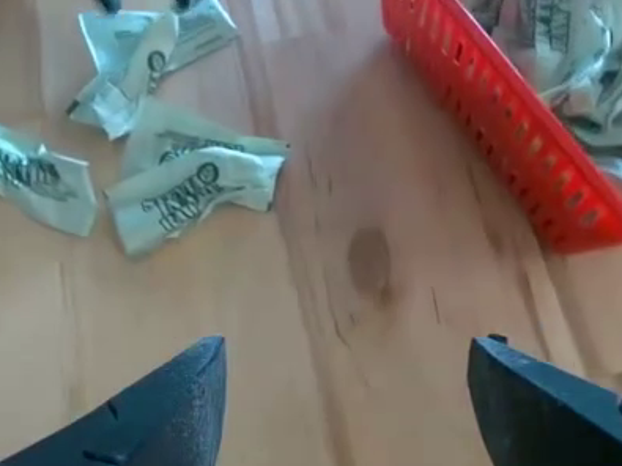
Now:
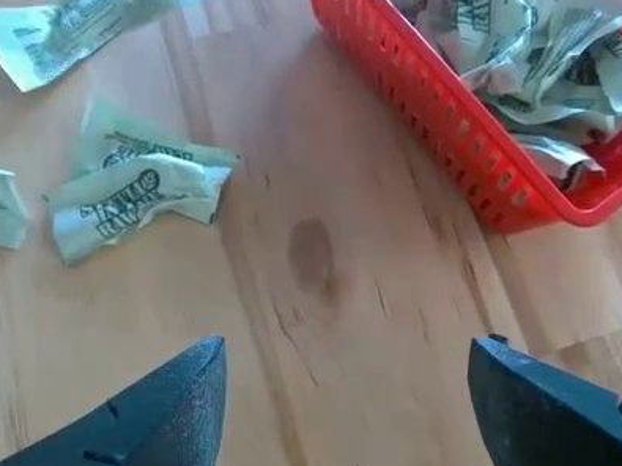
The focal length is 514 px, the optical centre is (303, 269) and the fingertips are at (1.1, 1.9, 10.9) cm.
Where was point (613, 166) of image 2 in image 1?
out of view
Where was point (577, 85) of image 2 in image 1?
out of view
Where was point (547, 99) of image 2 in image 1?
[618, 122]
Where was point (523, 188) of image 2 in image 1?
[594, 208]
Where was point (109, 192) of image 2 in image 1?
[168, 186]
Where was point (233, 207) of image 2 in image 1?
[291, 203]
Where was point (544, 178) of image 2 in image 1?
[617, 198]
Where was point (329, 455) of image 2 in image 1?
[378, 461]
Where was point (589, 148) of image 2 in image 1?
out of view
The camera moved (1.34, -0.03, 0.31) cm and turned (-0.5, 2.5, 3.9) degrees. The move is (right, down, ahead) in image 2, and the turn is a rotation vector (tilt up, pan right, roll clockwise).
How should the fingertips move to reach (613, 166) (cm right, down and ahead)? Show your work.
Same point in image 1: out of view, so can't triangulate
Depth ≈ 17.4 cm
Right of the camera = (x − centre x) × depth ÷ focal length = (613 − 303) × 17.4 ÷ 514 = 10.5 cm
Down from the camera = (y − centre y) × depth ÷ focal length = (166 − 269) × 17.4 ÷ 514 = -3.5 cm
Offset = (right, down, depth) − fingertips = (10.5, -3.5, 17.4) − (1.1, 1.9, 10.9) = (9.4, -5.4, 6.5) cm
Would the fingertips close on that exact spot? no
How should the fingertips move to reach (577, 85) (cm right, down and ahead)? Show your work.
Same point in image 1: out of view, so can't triangulate
Depth ≈ 18.0 cm
Right of the camera = (x − centre x) × depth ÷ focal length = (577 − 303) × 18.0 ÷ 514 = 9.6 cm
Down from the camera = (y − centre y) × depth ÷ focal length = (85 − 269) × 18.0 ÷ 514 = -6.4 cm
Offset = (right, down, depth) − fingertips = (9.6, -6.4, 18.0) − (1.1, 1.9, 10.9) = (8.5, -8.3, 7.1) cm
Would the fingertips close on that exact spot? no
